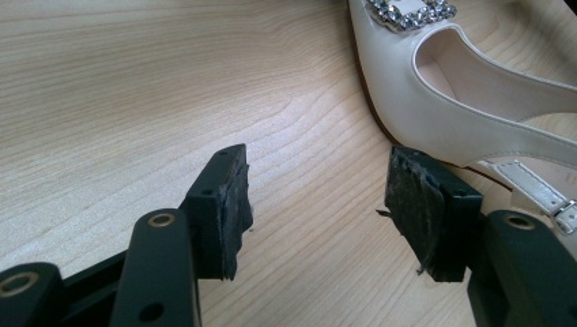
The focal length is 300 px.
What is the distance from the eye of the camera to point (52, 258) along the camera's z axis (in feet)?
0.36

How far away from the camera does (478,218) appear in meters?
0.07

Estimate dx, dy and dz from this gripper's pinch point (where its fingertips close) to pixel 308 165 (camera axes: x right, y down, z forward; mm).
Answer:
(1, -1, 52)

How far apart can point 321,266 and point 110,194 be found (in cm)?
10.1

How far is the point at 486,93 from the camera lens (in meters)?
0.20

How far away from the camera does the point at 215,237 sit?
7.4 centimetres

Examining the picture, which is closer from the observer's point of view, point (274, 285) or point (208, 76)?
point (274, 285)

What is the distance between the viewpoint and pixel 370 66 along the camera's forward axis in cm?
18.6

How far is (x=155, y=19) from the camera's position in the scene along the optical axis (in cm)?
16.1

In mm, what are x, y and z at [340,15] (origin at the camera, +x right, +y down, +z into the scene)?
(39, -111, 221)

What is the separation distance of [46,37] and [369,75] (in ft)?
0.56

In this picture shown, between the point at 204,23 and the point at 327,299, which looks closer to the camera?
the point at 327,299

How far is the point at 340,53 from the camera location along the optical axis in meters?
0.21

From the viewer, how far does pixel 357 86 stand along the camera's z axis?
200 millimetres

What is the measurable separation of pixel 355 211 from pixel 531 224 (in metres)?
0.10

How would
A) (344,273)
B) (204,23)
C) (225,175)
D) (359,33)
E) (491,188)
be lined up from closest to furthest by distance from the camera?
1. (225,175)
2. (344,273)
3. (204,23)
4. (359,33)
5. (491,188)

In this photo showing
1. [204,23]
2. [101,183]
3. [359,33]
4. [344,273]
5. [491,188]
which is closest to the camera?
[101,183]

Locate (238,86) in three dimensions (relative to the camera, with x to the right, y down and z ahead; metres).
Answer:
(-0.028, -0.043, 0.166)

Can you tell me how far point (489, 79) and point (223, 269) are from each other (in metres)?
0.20

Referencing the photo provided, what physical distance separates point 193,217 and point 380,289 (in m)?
0.12

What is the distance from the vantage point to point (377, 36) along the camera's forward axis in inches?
7.15

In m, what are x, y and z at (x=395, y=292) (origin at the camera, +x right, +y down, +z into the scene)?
(0.057, 0.068, 0.156)

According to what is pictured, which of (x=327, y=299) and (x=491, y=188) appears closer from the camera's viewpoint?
(x=327, y=299)

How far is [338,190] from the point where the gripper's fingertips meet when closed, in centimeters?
5.8

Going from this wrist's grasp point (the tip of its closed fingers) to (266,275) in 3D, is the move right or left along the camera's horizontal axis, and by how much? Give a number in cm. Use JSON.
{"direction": "left", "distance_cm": 2.0}

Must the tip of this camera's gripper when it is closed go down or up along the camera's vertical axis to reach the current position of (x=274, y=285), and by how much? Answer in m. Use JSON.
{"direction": "down", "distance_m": 0.054}

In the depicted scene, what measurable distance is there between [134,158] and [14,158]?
4.2cm
